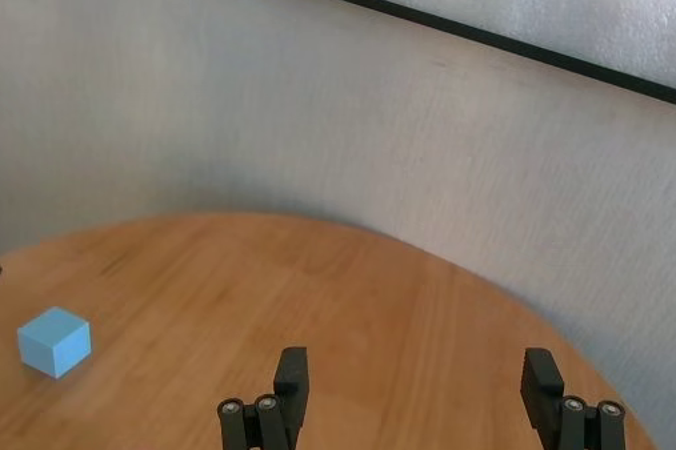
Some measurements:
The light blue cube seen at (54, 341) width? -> For the light blue cube seen at (54, 341), the width is 0.047 meters.
